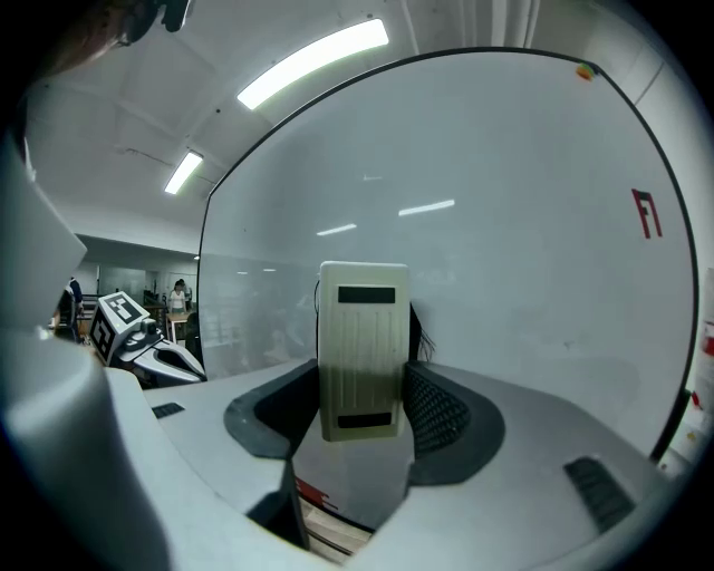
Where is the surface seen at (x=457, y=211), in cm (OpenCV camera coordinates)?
(9.5, -6.5, 14.0)

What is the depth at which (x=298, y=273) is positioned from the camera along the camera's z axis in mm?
229

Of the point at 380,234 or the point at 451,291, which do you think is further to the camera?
the point at 380,234

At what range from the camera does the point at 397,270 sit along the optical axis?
9.6 cm

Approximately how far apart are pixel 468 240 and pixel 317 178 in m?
0.22

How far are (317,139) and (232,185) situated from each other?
35.5 centimetres

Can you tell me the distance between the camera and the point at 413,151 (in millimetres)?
163

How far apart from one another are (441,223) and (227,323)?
0.47m

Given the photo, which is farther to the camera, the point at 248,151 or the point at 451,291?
the point at 248,151

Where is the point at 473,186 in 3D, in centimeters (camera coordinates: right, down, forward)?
(11.3, -9.1, 13.3)

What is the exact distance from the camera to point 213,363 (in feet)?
1.34

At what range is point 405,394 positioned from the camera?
89mm

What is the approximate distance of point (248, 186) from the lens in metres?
0.34

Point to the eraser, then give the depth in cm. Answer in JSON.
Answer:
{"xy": [363, 325], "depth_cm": 9.2}

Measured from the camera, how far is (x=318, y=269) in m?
0.21

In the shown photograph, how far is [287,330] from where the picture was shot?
9.18 inches

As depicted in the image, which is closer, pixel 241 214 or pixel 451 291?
pixel 451 291

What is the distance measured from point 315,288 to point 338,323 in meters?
0.13
